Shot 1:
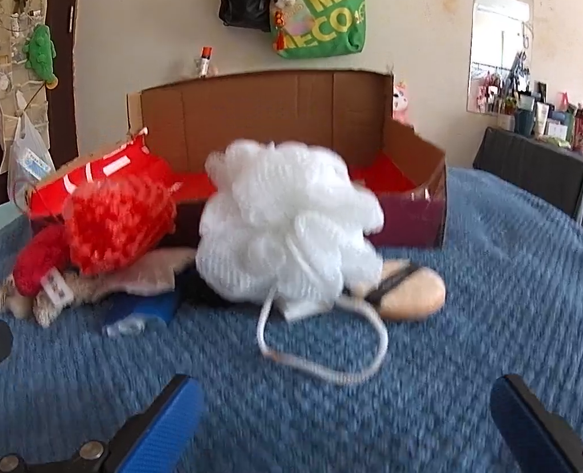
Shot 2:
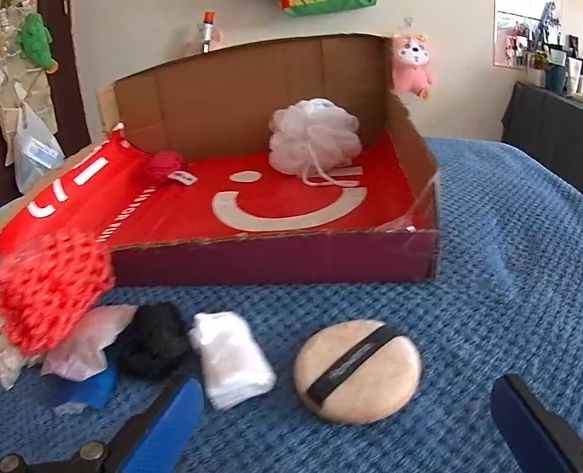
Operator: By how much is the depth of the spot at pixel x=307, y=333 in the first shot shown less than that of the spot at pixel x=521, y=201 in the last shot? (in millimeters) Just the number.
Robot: 97
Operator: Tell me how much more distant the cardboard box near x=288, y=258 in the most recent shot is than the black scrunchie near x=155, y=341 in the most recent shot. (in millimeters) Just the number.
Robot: 35
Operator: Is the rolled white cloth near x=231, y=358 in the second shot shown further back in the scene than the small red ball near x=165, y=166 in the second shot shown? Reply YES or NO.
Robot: NO
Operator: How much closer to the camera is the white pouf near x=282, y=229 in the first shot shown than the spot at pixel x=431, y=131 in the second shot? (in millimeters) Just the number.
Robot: 1065
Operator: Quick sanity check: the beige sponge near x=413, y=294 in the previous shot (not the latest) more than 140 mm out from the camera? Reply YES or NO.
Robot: YES
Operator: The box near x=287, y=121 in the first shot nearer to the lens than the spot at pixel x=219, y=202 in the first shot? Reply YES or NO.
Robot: NO
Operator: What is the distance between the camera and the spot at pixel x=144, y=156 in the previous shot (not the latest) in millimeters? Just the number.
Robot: 467
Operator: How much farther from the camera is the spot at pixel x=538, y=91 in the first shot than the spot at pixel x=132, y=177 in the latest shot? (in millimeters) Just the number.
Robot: 744
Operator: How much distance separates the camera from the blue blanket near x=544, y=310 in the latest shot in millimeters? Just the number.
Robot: 153
